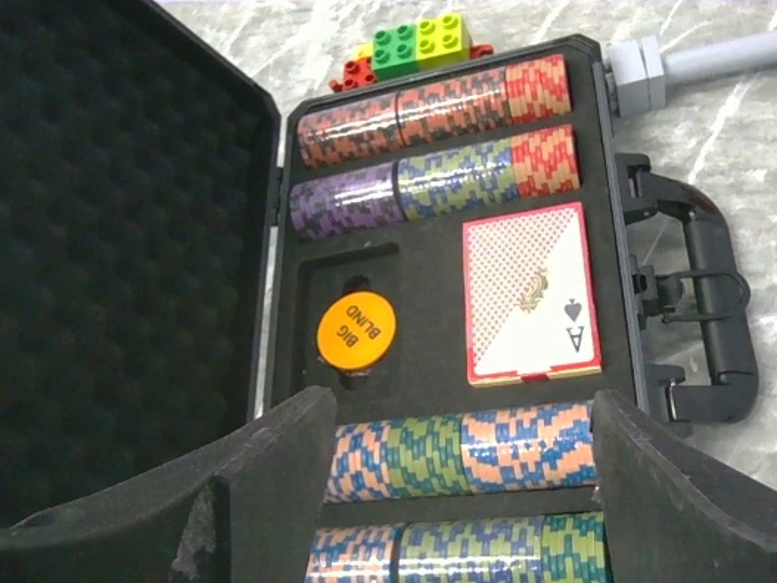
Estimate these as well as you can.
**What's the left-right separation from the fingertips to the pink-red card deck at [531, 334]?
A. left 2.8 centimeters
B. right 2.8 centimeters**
B. right 2.8 centimeters

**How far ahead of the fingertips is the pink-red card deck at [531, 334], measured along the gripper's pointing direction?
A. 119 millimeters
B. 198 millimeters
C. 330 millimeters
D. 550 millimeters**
A. 119 millimeters

